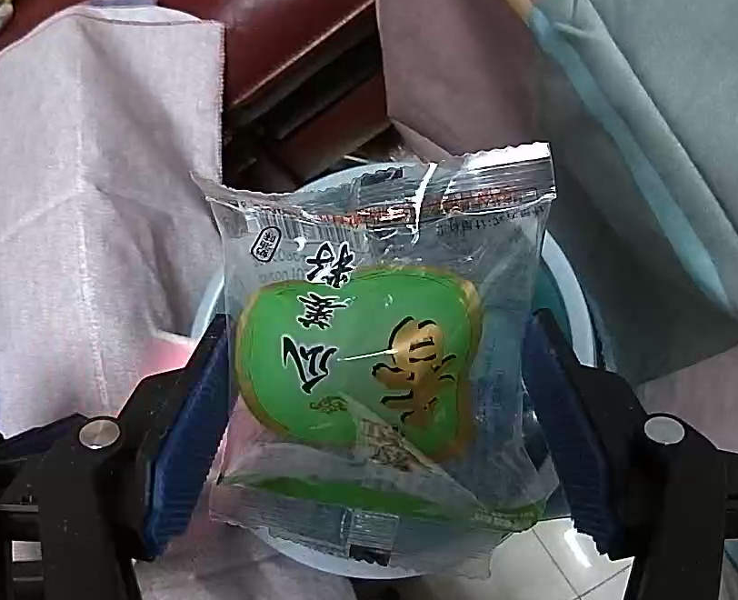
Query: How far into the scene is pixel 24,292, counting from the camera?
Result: 0.320 m
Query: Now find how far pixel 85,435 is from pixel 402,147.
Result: 0.773 m
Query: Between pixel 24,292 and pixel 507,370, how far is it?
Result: 0.330 m
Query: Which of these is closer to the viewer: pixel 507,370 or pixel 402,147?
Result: pixel 507,370
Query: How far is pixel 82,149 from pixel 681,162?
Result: 0.370 m
